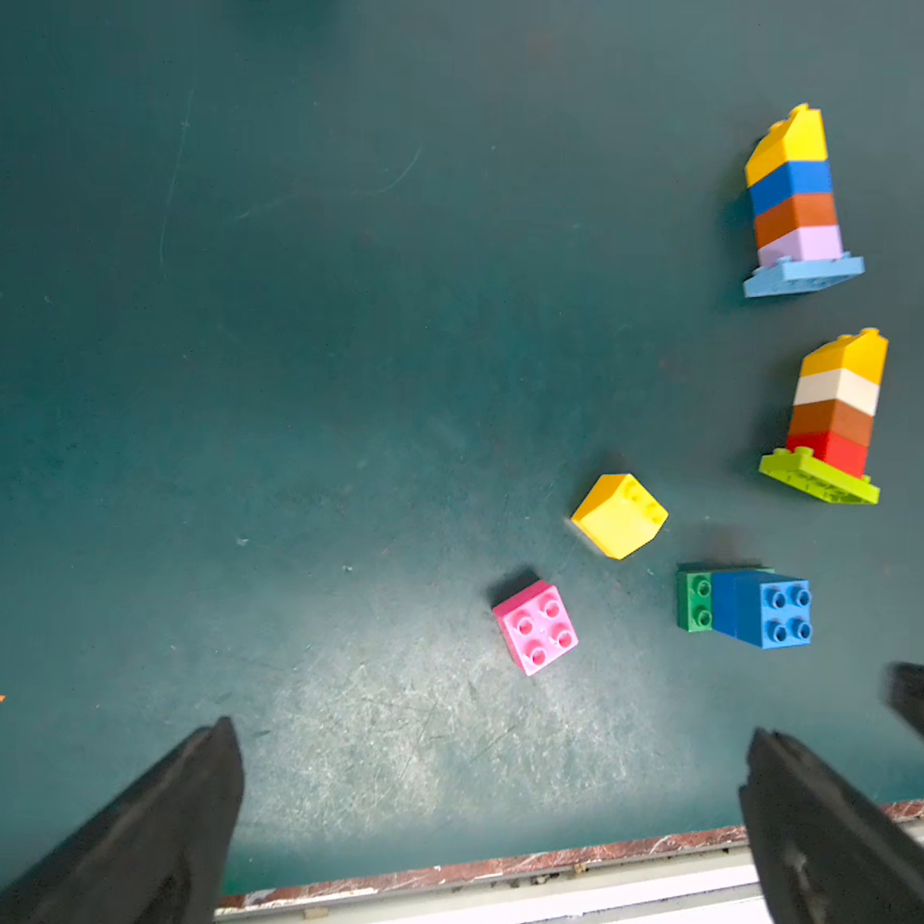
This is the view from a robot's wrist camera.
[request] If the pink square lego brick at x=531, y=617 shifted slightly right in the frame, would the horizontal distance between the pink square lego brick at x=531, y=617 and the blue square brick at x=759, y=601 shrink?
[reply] yes
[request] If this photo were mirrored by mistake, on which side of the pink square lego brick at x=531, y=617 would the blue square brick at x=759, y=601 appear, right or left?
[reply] left
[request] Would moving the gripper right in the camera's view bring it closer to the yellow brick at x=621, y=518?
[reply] yes
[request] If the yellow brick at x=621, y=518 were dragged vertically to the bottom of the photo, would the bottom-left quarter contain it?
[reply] no
